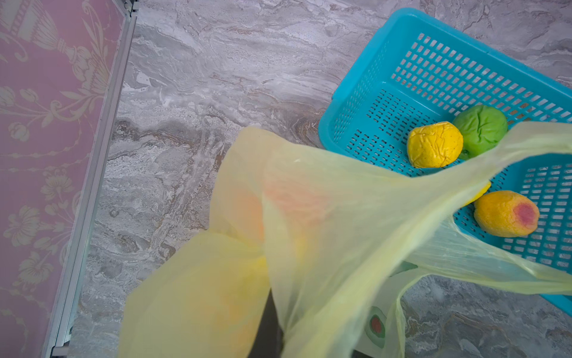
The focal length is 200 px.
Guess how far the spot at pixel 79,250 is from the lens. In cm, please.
Measured from the camera, the spot at pixel 79,250 is 30.1 centimeters away.
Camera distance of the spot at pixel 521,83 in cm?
Seen from the camera, the spot at pixel 521,83 lies at a depth of 28.9 centimeters.
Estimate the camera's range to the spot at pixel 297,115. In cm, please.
The distance between the lens and the spot at pixel 297,115 is 37.0 centimeters.
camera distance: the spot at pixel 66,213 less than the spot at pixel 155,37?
Yep.
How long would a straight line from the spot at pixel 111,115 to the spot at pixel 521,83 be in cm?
The actual distance between the spot at pixel 111,115 and the spot at pixel 521,83 is close to 66.0 centimeters.
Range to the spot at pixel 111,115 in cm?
In camera coordinates, the spot at pixel 111,115 has a depth of 36.3 centimeters.
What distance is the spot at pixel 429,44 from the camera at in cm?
Measured from the camera, the spot at pixel 429,44 is 31.6 centimeters away.
